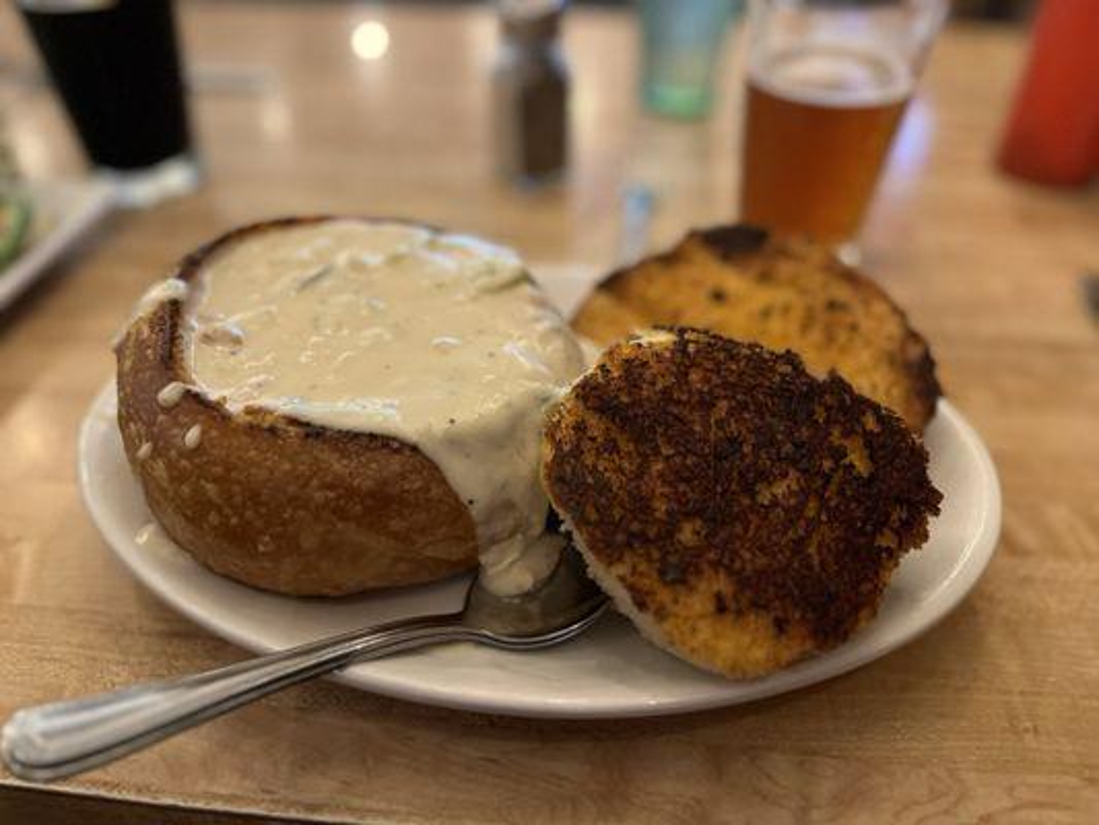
Check whether the width of the bread bowl @ (347, 423) is under 30cm.
[a] Yes
[b] No
Answer: a
What's the overall length of the white ceramic plate @ (574, 665)?
[a] 26.3cm
[b] 111.4cm
[c] 54.2cm
[d] 12.8cm
Answer: a
How broad is the toasted bread slice @ (733, 498)?
[a] 22.9cm
[b] 11.5cm
Answer: b
